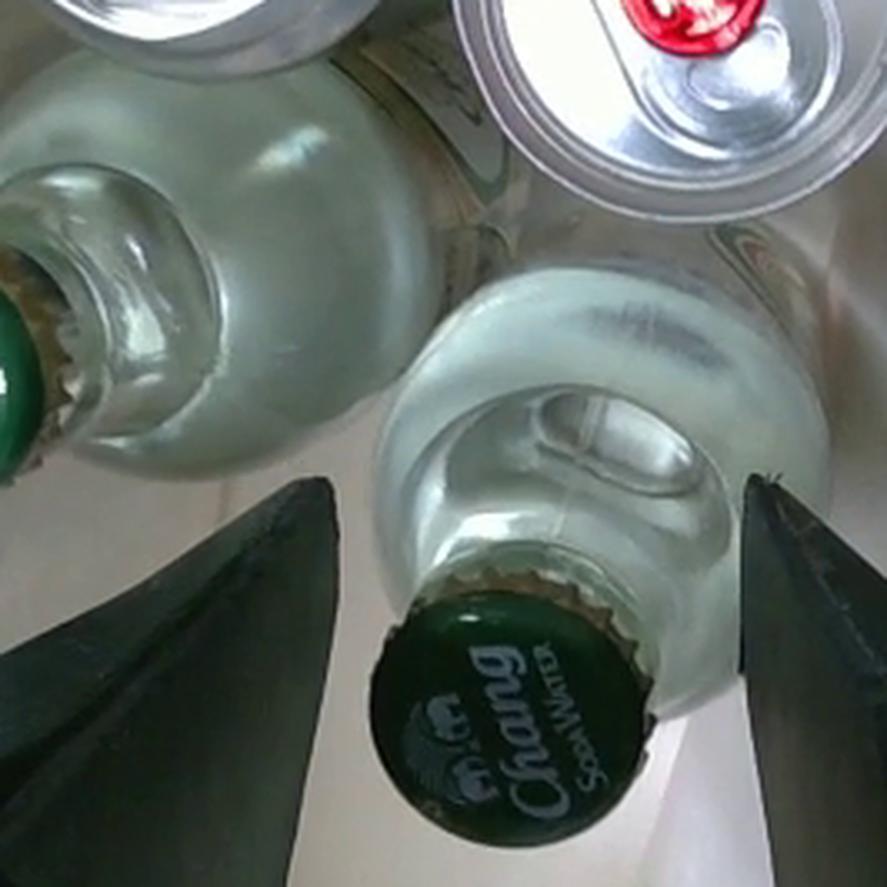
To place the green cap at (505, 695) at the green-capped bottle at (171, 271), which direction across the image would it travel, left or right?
left
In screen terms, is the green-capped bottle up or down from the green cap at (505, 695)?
up
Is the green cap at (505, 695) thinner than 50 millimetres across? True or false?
True.
